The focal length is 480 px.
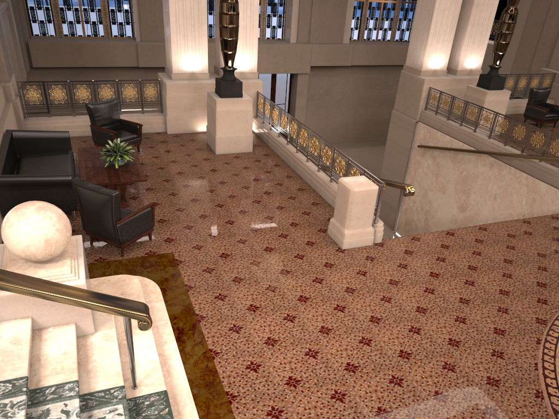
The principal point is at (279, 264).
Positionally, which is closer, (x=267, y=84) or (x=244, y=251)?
(x=244, y=251)

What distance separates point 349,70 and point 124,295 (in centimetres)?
1590

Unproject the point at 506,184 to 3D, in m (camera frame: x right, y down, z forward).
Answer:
(4.41, -1.55, 9.34)

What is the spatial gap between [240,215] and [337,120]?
44.4 ft

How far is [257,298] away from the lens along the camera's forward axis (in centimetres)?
510

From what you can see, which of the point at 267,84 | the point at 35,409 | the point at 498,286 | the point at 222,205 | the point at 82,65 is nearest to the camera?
the point at 35,409

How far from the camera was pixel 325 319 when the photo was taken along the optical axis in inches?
192

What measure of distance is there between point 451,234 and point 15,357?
5.45 meters

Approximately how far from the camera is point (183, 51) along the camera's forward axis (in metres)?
9.16

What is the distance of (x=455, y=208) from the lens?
425 inches

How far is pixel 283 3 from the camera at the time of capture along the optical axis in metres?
16.3

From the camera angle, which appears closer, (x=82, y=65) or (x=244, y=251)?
(x=244, y=251)

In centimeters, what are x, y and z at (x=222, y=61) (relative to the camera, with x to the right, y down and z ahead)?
(-114, -406, 962)

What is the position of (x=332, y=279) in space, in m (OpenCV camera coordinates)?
(0.61, 0.16, 5.51)

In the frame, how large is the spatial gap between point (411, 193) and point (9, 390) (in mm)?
4709

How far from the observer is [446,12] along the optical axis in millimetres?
10679

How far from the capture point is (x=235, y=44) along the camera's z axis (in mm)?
8104

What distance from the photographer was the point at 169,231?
622 centimetres

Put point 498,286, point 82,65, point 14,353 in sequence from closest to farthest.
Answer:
point 14,353 < point 498,286 < point 82,65

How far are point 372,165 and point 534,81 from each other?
232 inches

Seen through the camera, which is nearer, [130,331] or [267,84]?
[130,331]

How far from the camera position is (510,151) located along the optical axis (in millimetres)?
9206

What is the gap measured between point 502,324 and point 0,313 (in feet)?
15.2
